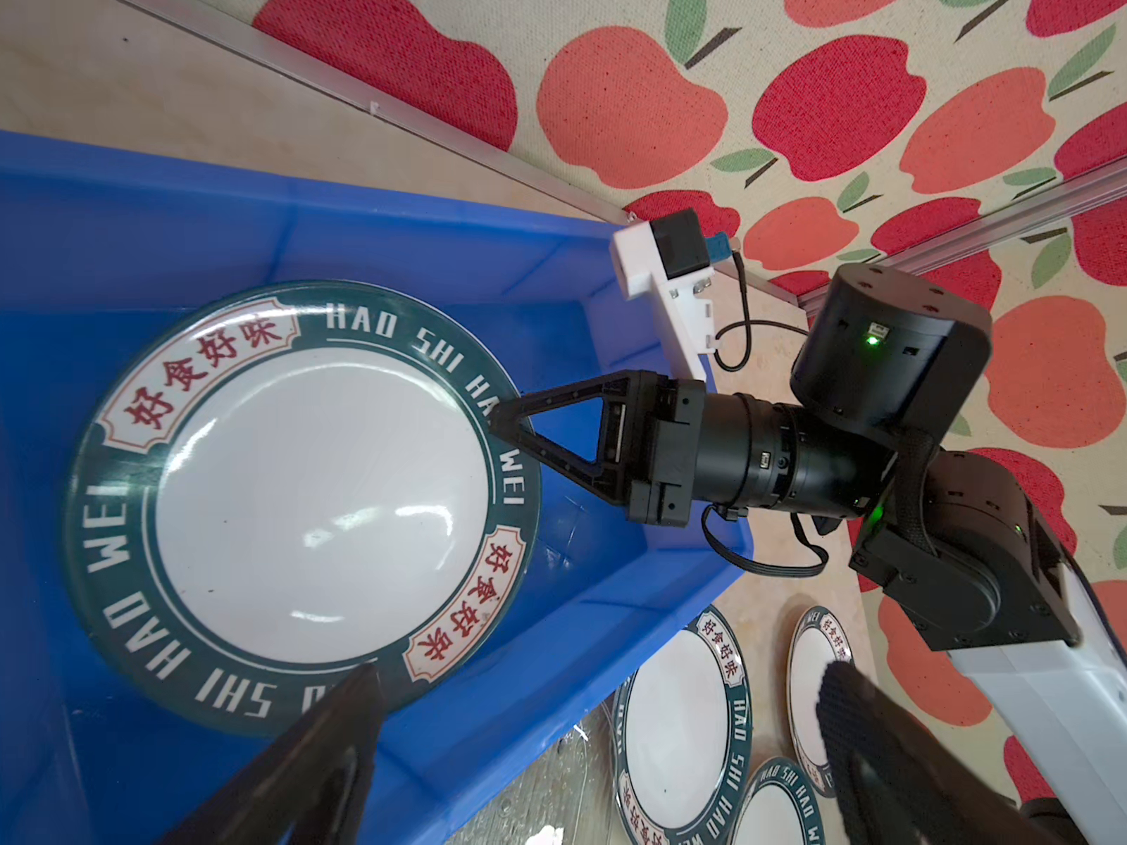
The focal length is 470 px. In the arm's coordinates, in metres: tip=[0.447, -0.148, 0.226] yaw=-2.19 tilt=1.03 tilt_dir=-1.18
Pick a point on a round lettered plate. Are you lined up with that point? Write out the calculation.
Round lettered plate: pixel (301, 508)
Going straight down, the gripper lands at: (347, 638)
Gap right in the picture ~ -0.029 m
Gap up in the picture ~ 0.051 m
Picture right, in the arm's axes = (cos(yaw), sin(yaw)) = (cos(-2.19), sin(-2.19)) = (-0.580, -0.814)
Picture up, in the arm's axes = (-sin(yaw), cos(yaw)) = (0.814, -0.580)
Move = gap right * picture right + gap up * picture up = -0.029 * (-0.580, -0.814) + 0.051 * (0.814, -0.580) = (0.058, -0.006) m
Target = tip + move = (0.447, -0.148) + (0.058, -0.006) = (0.505, -0.154) m
Distance to move = sqrt(0.058**2 + (-0.006)**2) = 0.058 m
Lined up (within 0.02 m)? 0.058 >= 0.02, so no
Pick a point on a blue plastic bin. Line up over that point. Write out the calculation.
Blue plastic bin: pixel (89, 241)
Going straight down, the gripper lands at: (347, 638)
Gap right in the picture ~ -0.112 m
Gap up in the picture ~ 0.128 m
Picture right, in the arm's axes = (cos(yaw), sin(yaw)) = (cos(-2.19), sin(-2.19)) = (-0.580, -0.814)
Picture up, in the arm's axes = (-sin(yaw), cos(yaw)) = (0.814, -0.580)
Move = gap right * picture right + gap up * picture up = -0.112 * (-0.580, -0.814) + 0.128 * (0.814, -0.580) = (0.169, 0.017) m
Target = tip + move = (0.447, -0.148) + (0.169, 0.017) = (0.616, -0.131) m
Distance to move = sqrt(0.169**2 + 0.017**2) = 0.170 m
Lined up to begin with (within 0.02 m)? 0.170 >= 0.02, so no
